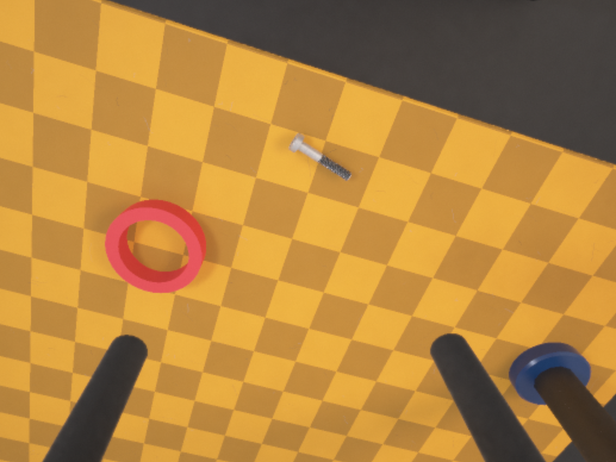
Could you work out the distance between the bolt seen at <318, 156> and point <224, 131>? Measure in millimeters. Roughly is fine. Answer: ~96mm.
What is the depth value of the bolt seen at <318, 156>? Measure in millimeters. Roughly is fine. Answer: ~378mm.
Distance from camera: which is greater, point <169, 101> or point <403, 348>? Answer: Point <403, 348>.
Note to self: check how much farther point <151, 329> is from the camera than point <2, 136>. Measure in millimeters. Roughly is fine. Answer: ~106mm.
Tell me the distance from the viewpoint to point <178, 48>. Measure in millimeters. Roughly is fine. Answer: ~346mm.
